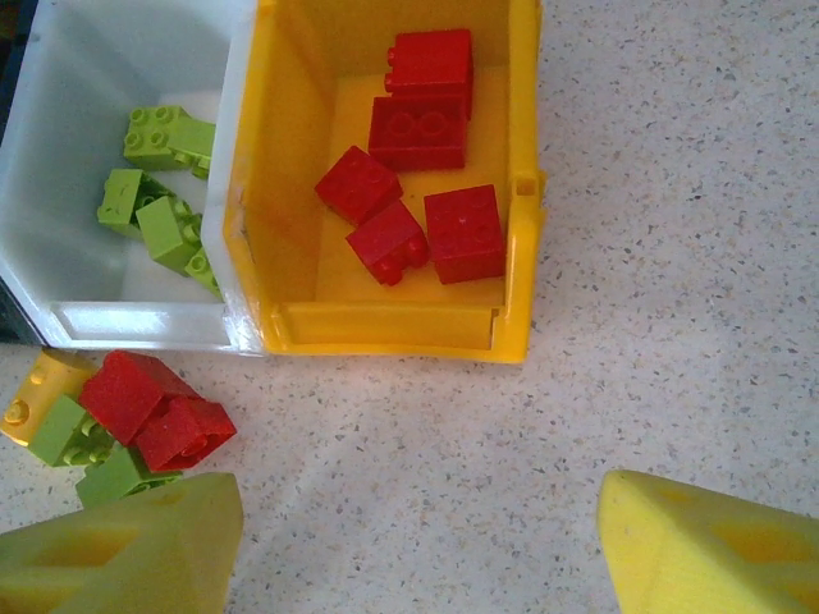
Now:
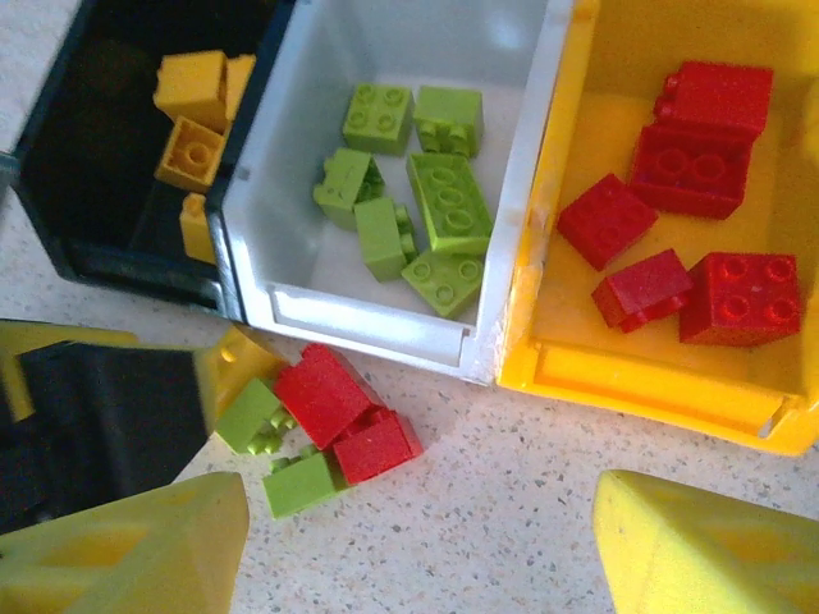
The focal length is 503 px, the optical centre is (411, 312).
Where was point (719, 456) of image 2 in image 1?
[488, 378]
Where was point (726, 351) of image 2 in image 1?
[481, 283]
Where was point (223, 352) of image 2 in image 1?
[32, 377]
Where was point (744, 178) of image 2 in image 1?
[461, 127]
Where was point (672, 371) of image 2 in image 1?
[397, 307]
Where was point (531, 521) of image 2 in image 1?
[336, 473]
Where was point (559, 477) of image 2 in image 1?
[356, 428]
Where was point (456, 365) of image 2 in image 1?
[229, 342]
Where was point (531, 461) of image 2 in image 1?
[330, 418]
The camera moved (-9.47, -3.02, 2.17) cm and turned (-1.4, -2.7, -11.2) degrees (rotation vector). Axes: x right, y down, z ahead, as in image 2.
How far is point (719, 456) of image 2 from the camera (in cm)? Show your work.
Same point in image 1: (488, 378)
Lens distortion: small
Corrected for the turn = (488, 378) rotated by (1.4, 2.7, 11.2) degrees = (499, 382)
Parallax in x = 499 - 719 = -220 px
Pixels from centre = 499 - 411 = 88 px
Depth = (focal length * move right - pixels from centre * move ahead) / parallax = (503 * (-9.47) - 88 * 2.17) / (-220) = (-4763.41 - 190.96) / (-220) = -4954.37 / (-220) = 22.5 cm
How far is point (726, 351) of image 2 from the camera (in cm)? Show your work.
Same point in image 1: (481, 283)
Lens distortion: small
Corrected for the turn = (481, 283) rotated by (1.4, 2.7, 11.2) degrees = (511, 287)
Parallax in x = 511 - 726 = -215 px
Pixels from centre = 511 - 411 = 100 px
Depth = (focal length * move right - pixels from centre * move ahead) / parallax = (503 * (-9.47) - 100 * 2.17) / (-215) = (-4763.41 - 217) / (-215) = -4980.41 / (-215) = 23.2 cm
